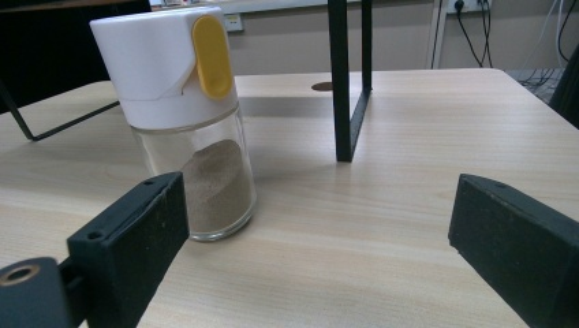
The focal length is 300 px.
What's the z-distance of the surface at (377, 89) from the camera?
49.1cm
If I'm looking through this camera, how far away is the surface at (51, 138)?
44.0cm
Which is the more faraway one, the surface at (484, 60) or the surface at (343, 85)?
the surface at (484, 60)
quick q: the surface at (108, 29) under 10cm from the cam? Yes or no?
no
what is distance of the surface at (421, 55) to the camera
134.3cm
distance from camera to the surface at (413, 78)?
52.9cm
